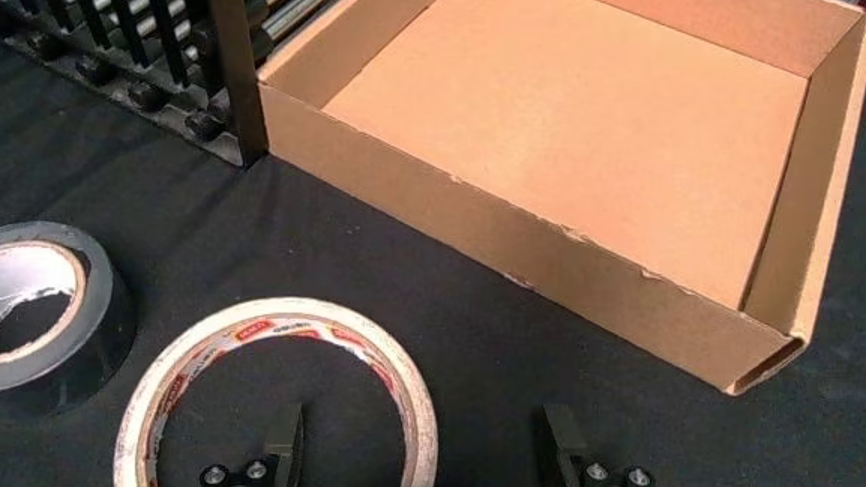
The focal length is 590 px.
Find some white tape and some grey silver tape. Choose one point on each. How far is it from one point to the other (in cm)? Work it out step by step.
White tape: at (249, 322), depth ≈ 19.6 cm
Grey silver tape: at (15, 265), depth ≈ 19.1 cm
Gap in the image plane ≈ 7.8 cm
Depth gap = 19.6 - 19.1 = 0.5 cm
Straight-line distance = √(gap in the image plane² + depth gap²) = √(7.8² + 0.5²) = 7.8 cm
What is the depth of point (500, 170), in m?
0.250
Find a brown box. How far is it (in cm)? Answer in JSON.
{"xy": [613, 111], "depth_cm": 27.5}
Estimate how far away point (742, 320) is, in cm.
16.9
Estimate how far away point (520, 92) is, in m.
0.280
